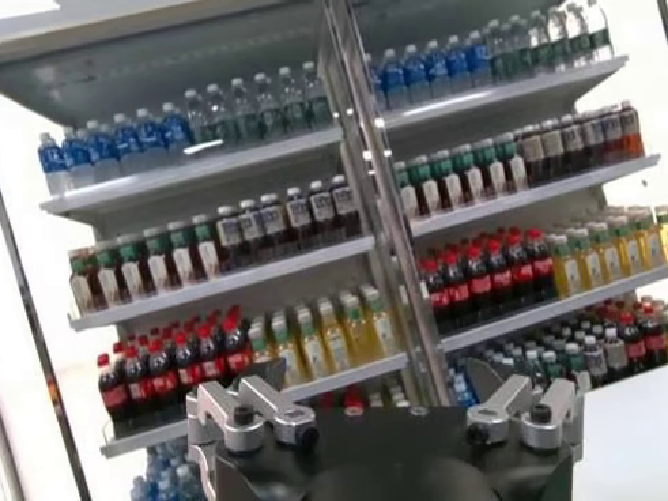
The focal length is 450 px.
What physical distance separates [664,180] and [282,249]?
180.4cm

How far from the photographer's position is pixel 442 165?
1.384 meters

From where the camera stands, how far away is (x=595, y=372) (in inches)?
53.44

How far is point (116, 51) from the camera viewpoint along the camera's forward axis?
1293 millimetres

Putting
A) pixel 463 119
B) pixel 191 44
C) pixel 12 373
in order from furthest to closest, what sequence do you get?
pixel 12 373, pixel 463 119, pixel 191 44

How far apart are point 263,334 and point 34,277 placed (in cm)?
106.4

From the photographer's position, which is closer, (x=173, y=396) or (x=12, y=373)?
(x=173, y=396)

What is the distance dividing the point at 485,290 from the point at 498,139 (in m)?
0.484

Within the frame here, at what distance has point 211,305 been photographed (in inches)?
62.83

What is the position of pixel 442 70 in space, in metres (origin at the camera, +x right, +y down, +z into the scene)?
(0.343, -0.565, 1.403)

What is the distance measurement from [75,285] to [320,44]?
99.8 centimetres

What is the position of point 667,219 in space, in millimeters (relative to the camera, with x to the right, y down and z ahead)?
(1085, -100, 1412)

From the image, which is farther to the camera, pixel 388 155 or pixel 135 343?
pixel 135 343

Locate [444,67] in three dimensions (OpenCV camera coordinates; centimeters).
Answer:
(34.7, -57.3, 140.1)

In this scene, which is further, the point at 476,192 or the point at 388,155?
the point at 476,192

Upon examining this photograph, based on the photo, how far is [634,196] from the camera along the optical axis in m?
1.800

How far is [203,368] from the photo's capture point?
4.207 ft

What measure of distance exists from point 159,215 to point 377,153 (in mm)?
846

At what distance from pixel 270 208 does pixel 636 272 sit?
1176 millimetres

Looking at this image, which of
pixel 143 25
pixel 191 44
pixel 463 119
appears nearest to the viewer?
pixel 143 25

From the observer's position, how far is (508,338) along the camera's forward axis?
156.2 centimetres

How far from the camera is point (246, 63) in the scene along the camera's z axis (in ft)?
4.997

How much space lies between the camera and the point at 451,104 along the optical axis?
139.8 cm
